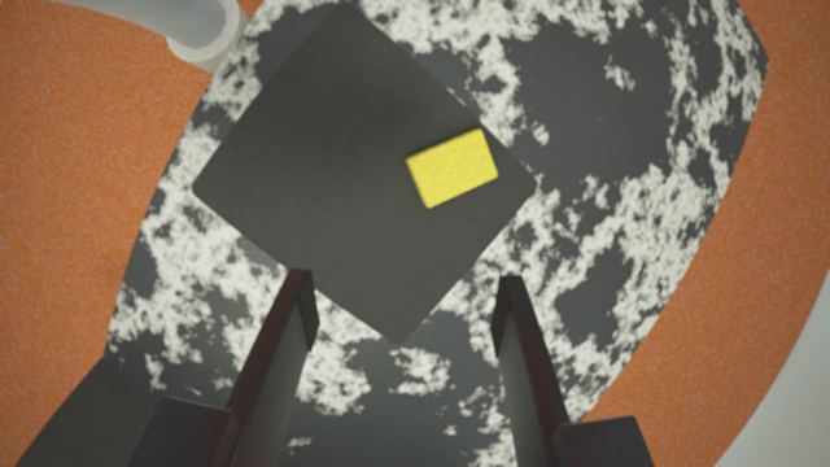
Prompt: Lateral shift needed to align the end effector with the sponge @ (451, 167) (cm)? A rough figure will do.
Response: 4 centimetres right, roughly.

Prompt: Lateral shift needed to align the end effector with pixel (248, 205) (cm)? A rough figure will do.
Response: 19 centimetres left, roughly.

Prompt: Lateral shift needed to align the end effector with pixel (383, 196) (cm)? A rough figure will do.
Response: 4 centimetres left, roughly.

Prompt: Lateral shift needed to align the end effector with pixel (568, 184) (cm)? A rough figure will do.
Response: 20 centimetres right, roughly.

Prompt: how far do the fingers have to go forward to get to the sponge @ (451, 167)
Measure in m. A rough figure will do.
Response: 0.30 metres or so.

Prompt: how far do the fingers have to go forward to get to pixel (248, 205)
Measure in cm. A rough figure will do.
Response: Something like 27 centimetres.

